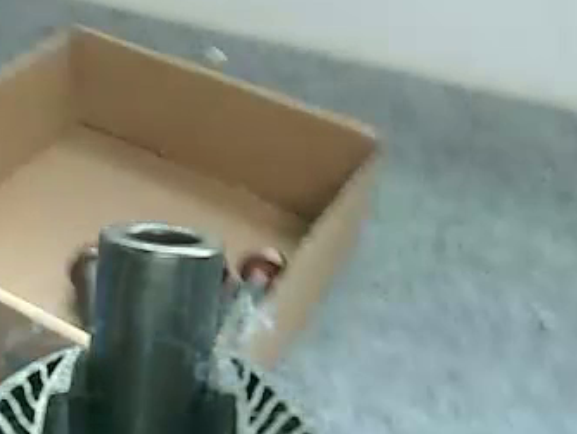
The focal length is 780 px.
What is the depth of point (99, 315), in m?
0.111
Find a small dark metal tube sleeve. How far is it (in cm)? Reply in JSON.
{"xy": [158, 287], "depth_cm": 10.5}
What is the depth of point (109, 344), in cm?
10.9
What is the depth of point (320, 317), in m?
0.300
